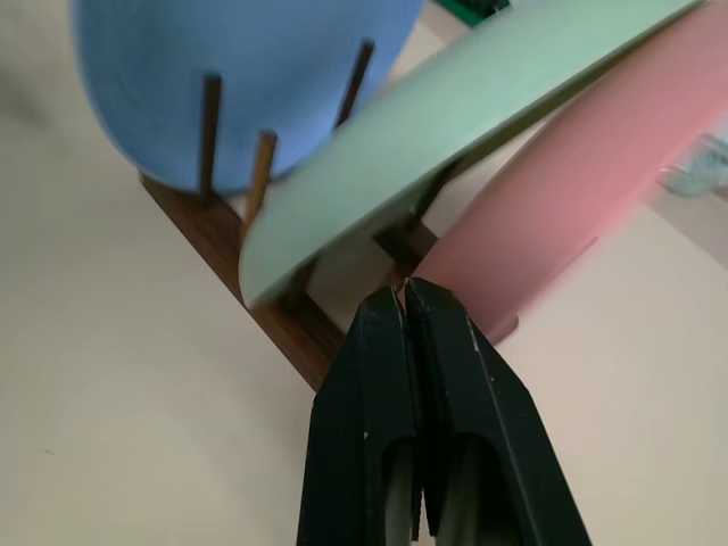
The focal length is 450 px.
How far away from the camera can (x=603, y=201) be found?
0.089 m

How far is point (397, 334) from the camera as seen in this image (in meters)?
0.072

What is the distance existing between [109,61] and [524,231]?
15.6 centimetres

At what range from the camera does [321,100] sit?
0.891 feet

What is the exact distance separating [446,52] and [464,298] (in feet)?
0.182

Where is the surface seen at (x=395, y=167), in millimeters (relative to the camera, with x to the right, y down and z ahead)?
(8, -22, 94)

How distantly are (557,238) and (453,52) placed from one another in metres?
0.047

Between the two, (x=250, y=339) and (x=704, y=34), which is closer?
(x=704, y=34)

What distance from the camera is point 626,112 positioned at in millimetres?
91

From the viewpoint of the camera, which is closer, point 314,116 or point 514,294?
point 514,294

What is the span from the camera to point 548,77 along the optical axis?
8.8 centimetres

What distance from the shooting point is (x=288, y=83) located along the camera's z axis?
24.8 centimetres

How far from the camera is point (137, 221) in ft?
0.827

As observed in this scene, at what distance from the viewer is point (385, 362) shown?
67 mm

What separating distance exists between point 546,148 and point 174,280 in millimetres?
201

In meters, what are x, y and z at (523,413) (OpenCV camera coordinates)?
(0.023, 0.020, 0.062)

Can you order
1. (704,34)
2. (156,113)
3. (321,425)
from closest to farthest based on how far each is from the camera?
1. (321,425)
2. (704,34)
3. (156,113)

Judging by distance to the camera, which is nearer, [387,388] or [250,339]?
[387,388]

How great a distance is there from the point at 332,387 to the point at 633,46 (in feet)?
0.298

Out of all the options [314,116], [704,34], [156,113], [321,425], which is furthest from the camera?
[314,116]

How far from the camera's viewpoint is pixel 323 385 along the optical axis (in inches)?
2.65

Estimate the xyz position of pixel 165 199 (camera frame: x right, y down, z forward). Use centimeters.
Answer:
(-10.9, -4.1, 25.4)
